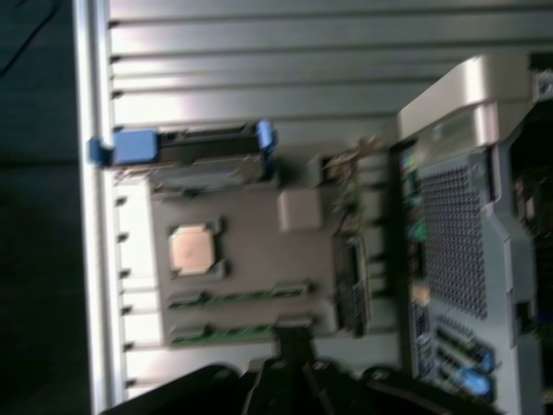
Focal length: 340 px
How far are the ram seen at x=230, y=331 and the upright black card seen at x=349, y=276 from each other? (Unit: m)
I get 0.144 m.
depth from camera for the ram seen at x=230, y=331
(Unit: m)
0.357 m.
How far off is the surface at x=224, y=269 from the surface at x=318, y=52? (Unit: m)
0.264 m or so.
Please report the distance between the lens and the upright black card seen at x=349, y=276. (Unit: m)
Depth: 0.300 m.
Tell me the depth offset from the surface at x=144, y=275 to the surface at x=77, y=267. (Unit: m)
It's 0.857 m deeper.
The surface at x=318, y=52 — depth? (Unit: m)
About 0.385 m.
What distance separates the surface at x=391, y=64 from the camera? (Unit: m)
About 0.386 m.
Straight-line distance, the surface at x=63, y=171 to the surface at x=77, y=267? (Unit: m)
It comes to 0.359 m.
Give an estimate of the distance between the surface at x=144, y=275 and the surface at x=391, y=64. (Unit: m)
About 0.366 m, straight-line.
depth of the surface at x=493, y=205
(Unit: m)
Its depth is about 0.226 m.
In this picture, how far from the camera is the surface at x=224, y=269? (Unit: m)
About 0.365 m from the camera.
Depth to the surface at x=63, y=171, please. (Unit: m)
It's 1.250 m away.
